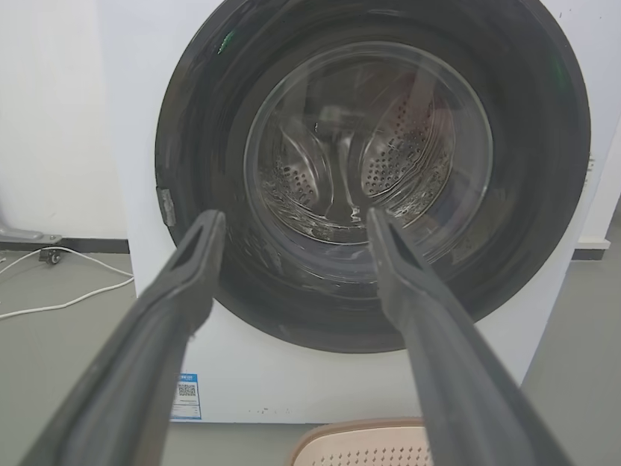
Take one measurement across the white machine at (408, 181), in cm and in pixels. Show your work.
Actual span ≈ 55.3 cm
Endpoints: (121, 181), (585, 181)
Span in the image = 585 - 121 = 464 px
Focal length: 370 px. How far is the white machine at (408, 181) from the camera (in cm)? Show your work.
Distance from the camera = focal length * actual span / span in the image = 370 * 55.3 / 464 = 44.1 cm
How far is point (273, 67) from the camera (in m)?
0.40
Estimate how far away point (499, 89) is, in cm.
39.8
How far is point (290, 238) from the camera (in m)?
0.53
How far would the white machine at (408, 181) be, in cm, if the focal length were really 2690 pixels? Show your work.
Distance from the camera = focal length * actual span / span in the image = 2690 * 55.3 / 464 = 320.6 cm
